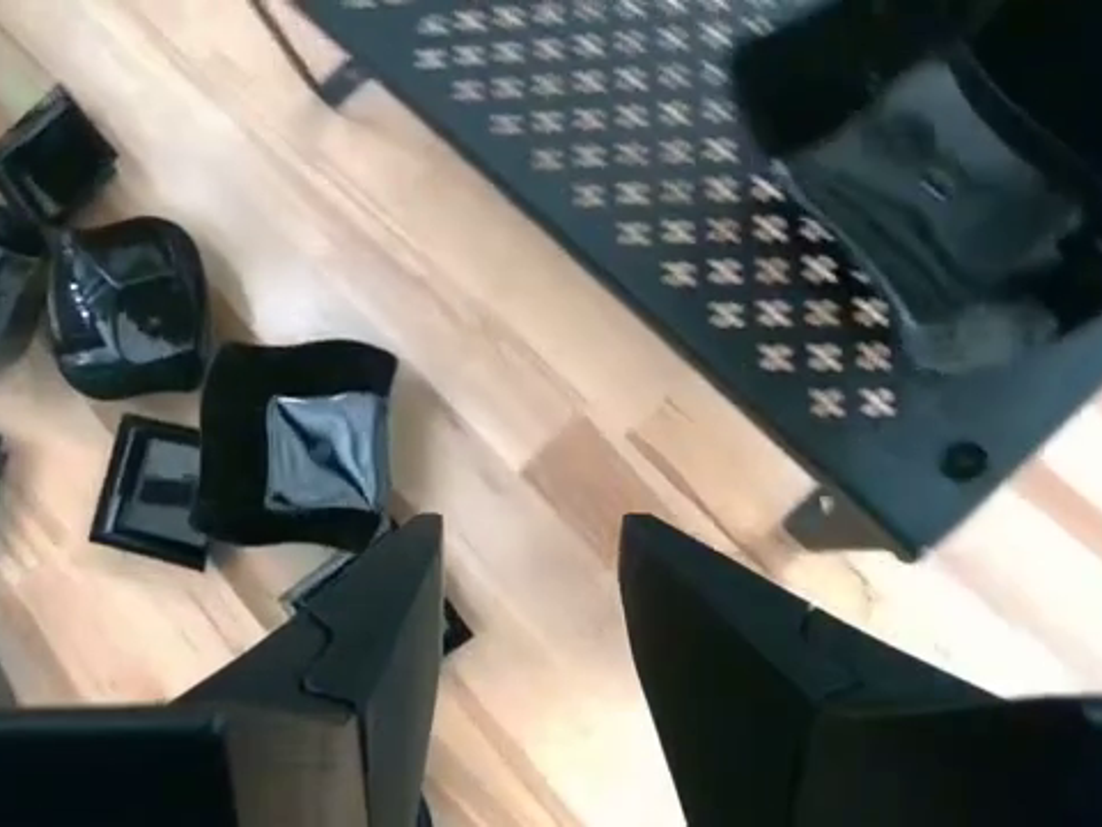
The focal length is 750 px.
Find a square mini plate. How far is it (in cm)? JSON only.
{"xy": [148, 495], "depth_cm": 34.8}
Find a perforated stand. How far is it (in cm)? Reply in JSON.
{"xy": [572, 90], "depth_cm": 19.9}
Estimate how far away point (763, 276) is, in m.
0.183
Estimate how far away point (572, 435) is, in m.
0.323
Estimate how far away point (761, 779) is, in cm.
6.5
